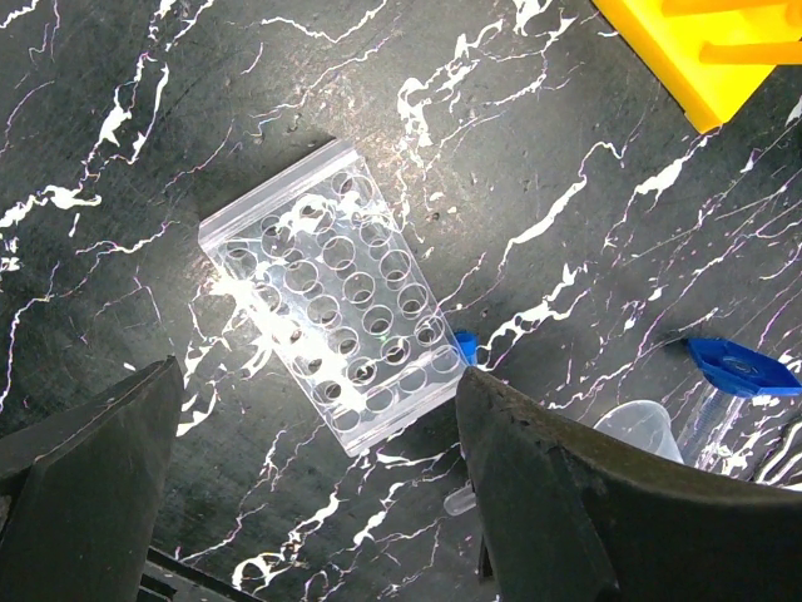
Sliding the camera sideways to centre the blue cap located at (744, 373), which way should it move, right or left?
right

Which vertical edge of the frame is not the closest one to the blue cap located at (744, 373), right or left?
left

Compared with the spot now at the image centre, does the yellow holed tube rack located at (711, 44) slip out of the picture earlier or later when the camera turns right?
later

